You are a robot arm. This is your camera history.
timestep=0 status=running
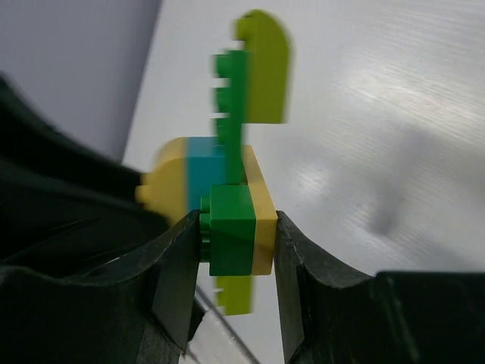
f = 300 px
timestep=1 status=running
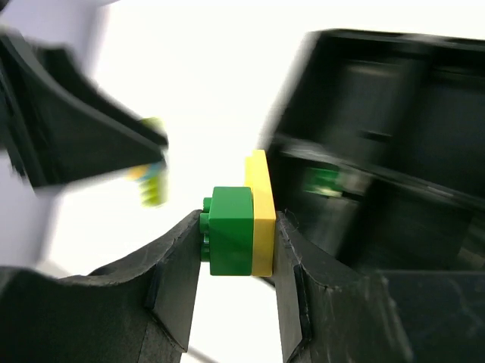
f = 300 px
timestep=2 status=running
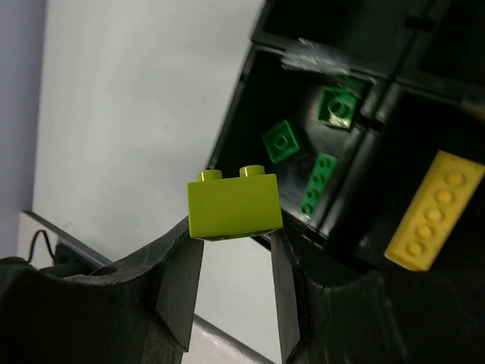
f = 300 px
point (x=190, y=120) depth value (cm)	40.0
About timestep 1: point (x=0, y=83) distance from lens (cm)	17.3
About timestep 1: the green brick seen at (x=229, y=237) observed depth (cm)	13.0
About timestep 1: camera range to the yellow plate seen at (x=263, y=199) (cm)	14.3
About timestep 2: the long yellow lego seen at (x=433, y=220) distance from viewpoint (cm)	23.2
